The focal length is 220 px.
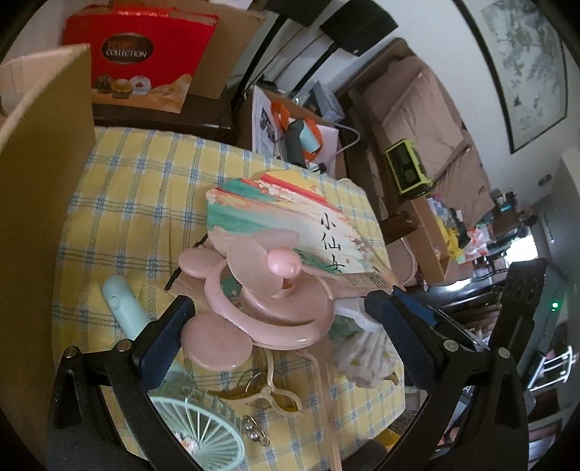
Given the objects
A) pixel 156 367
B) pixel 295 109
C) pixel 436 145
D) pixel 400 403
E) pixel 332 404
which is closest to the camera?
pixel 156 367

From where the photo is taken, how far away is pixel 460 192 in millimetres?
1150

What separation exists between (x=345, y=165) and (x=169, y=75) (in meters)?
0.587

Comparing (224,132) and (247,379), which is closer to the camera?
(247,379)

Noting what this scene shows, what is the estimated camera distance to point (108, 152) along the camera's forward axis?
156 millimetres

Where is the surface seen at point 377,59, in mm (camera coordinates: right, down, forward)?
(381, -740, 681)

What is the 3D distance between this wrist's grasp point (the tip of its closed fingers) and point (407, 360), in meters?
0.079

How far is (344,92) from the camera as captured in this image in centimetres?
82.2

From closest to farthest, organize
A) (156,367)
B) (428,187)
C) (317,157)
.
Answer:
1. (156,367)
2. (428,187)
3. (317,157)

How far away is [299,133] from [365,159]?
23.3cm

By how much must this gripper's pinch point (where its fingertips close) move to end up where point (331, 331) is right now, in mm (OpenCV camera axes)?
(41, 56, 60)

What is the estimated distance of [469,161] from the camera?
1002 mm

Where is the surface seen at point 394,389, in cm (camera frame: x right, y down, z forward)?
(16.1, 23.6, 24.9)

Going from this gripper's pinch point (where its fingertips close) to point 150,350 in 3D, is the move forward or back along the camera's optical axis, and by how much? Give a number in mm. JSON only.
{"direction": "back", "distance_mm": 69}

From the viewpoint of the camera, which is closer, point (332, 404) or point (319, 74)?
point (332, 404)

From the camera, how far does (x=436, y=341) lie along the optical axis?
0.064m

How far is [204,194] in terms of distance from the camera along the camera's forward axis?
0.674 ft

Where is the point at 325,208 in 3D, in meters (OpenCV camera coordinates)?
(0.048, -0.031, 0.277)

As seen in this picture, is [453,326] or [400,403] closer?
[453,326]

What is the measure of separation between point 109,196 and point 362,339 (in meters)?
0.284

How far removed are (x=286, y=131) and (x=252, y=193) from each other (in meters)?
0.442

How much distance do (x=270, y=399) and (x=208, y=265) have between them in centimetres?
12.6

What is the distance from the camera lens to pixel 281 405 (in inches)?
6.49

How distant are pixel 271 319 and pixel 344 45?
82.3cm

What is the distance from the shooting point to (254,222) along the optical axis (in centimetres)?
20.4

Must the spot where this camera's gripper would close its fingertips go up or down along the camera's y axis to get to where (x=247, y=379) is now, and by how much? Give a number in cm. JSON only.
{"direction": "down", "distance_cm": 9.1}

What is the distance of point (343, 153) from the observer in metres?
0.715
